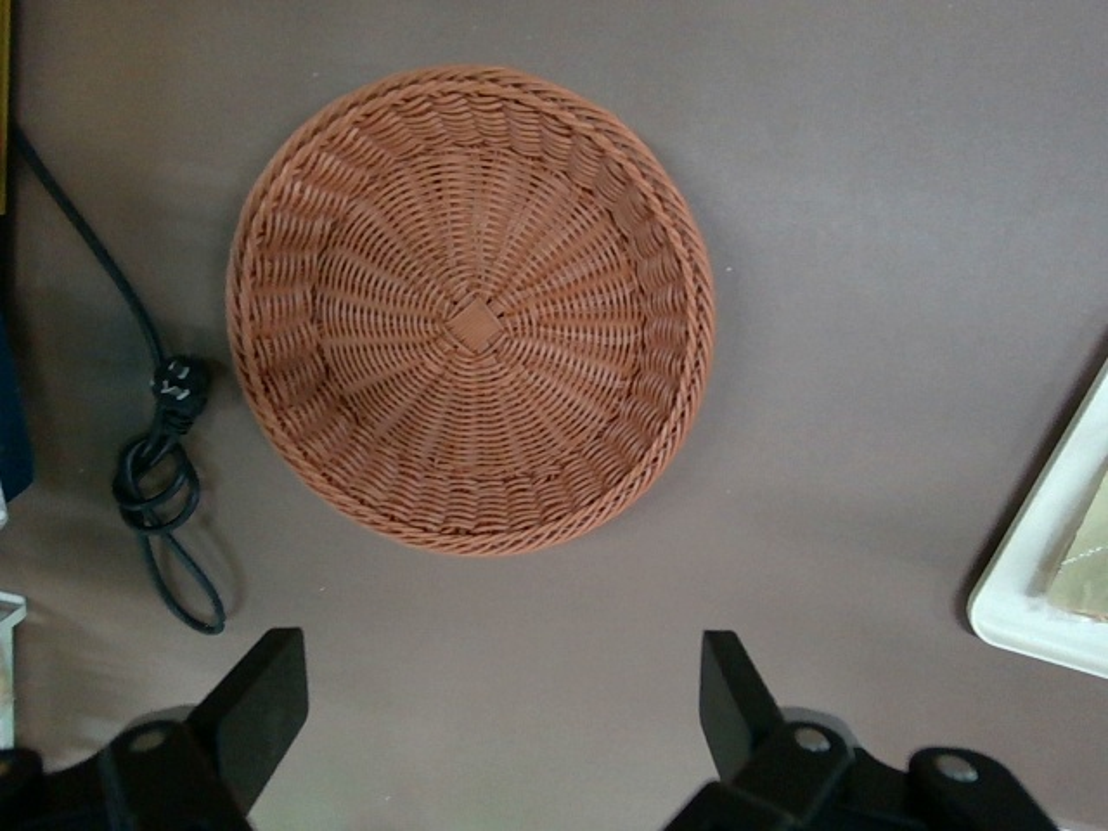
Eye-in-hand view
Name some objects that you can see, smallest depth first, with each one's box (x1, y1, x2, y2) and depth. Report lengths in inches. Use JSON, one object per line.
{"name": "round wicker basket", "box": [227, 66, 713, 556], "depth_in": 17.0}
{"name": "dark blue object", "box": [0, 317, 33, 500], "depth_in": 18.4}
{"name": "white tray", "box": [968, 364, 1108, 677], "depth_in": 19.4}
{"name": "black power cord", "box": [12, 126, 227, 635], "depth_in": 19.7}

